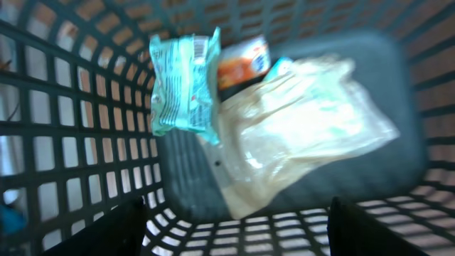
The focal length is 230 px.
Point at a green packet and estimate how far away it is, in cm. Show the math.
Location: (183, 99)
Endpoints: (153, 86), (216, 86)
Size in pixels = 216 − 153 = 63 px
Actual size ≈ 6.8 cm
Distance from the camera = focal length × actual size / size in pixels = 230 × 6.8 / 63 = 24.8 cm
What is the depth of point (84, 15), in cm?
20.3
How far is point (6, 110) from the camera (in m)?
0.15
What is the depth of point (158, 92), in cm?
24.3
